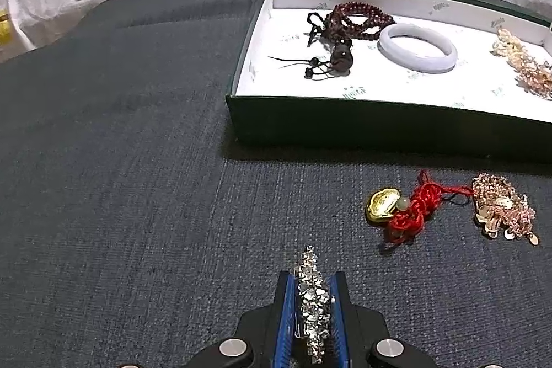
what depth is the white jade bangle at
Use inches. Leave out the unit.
9.7
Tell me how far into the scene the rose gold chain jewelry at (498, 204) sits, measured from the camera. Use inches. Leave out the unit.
6.5
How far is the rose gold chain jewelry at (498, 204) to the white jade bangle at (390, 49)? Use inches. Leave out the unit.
5.9
